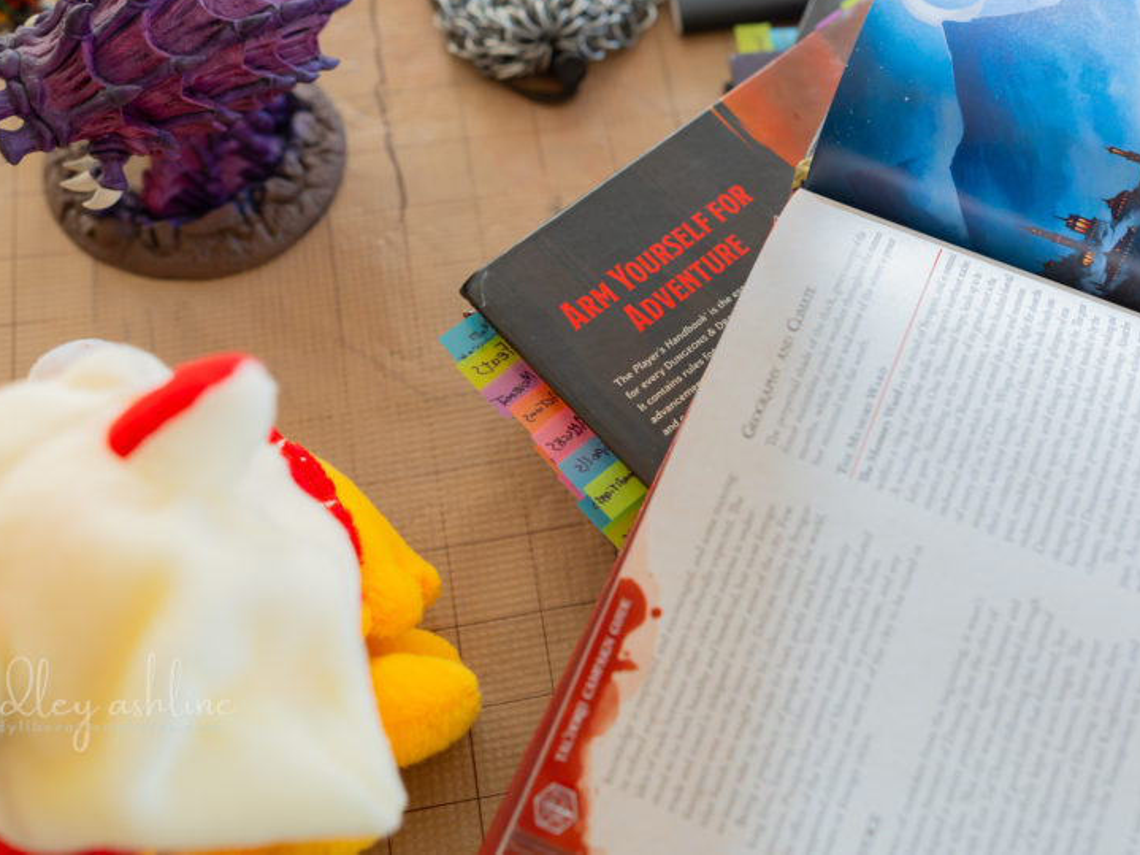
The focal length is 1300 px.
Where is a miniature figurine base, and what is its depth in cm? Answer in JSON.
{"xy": [227, 222], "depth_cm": 40.3}
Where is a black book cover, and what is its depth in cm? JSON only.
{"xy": [660, 253], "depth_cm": 37.5}
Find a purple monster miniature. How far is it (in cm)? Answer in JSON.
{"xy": [170, 97], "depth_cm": 33.0}
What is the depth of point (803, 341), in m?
0.326
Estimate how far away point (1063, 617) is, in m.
0.308
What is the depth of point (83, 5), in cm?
31.4
